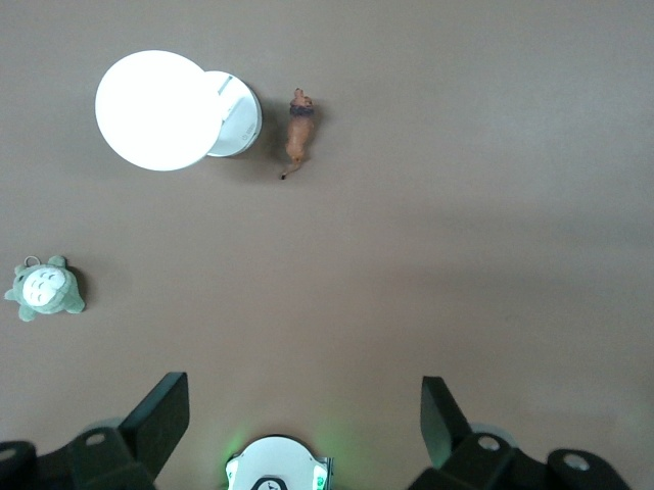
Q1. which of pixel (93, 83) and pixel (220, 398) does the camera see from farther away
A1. Pixel (220, 398)

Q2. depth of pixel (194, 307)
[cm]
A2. ~66.9cm

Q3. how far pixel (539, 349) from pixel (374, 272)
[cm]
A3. ~32.5cm

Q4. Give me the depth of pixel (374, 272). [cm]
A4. ~65.4cm

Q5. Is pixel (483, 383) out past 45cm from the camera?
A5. Yes

